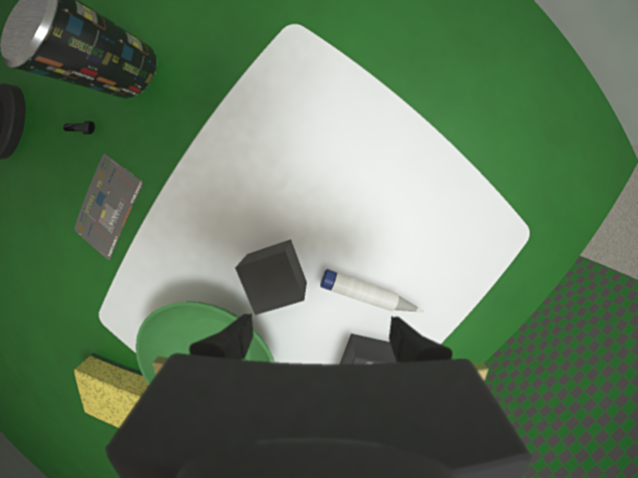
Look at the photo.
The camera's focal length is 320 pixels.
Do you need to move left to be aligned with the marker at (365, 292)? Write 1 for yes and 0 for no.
0

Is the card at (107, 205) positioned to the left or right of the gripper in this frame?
The card at (107, 205) lies to the gripper's left.

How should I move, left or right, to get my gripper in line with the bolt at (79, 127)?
To center on the bolt at (79, 127), the arm must translate left.

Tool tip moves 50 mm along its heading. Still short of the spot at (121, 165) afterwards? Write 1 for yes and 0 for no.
1

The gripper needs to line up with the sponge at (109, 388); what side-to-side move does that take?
For the fingers to line up with the sponge at (109, 388), the hand should shift 212 mm to the left.

